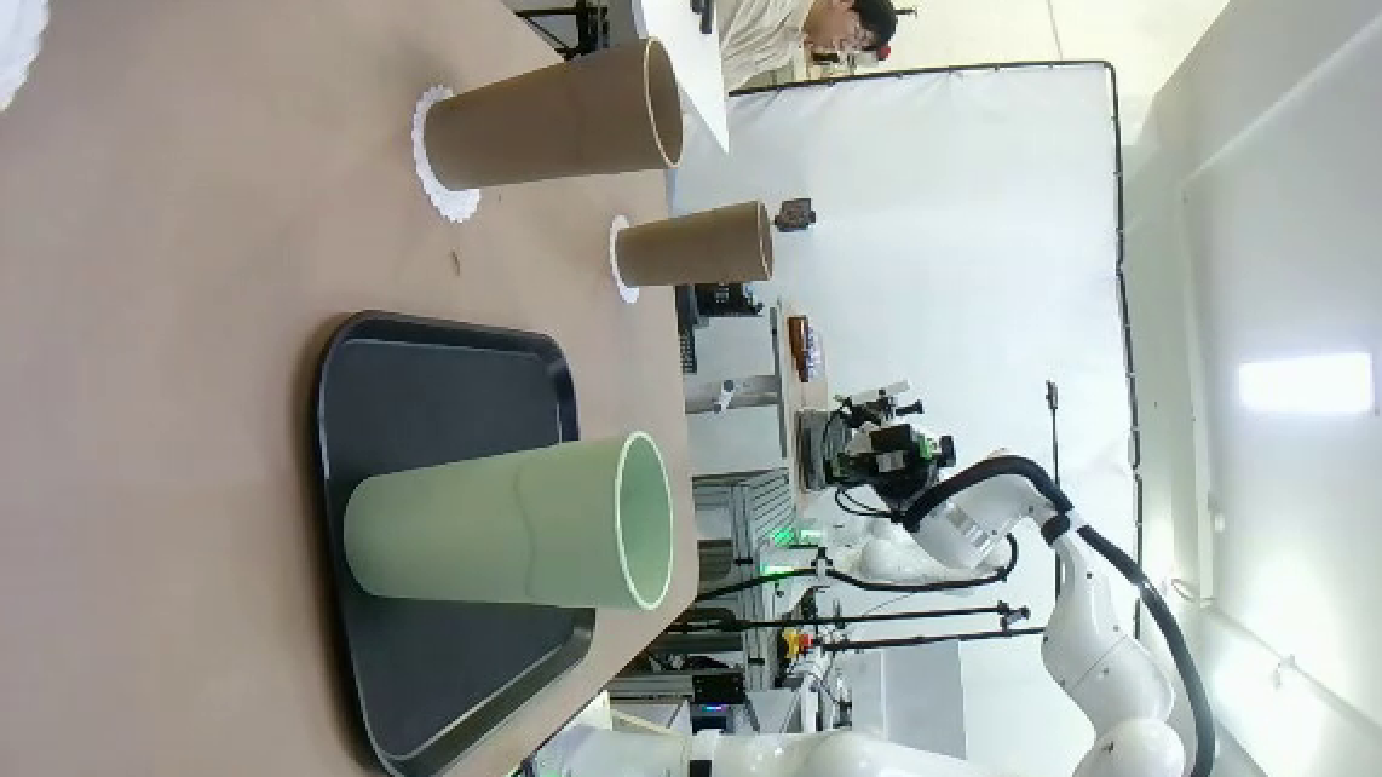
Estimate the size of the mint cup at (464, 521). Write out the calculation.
Actual size ≈ 17.6 cm
Edge pixels: (344, 521), (674, 521)
Size in the image = 674 - 344 = 330 px
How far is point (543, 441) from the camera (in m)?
0.69
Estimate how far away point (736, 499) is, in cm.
281.7
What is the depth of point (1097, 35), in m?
3.50
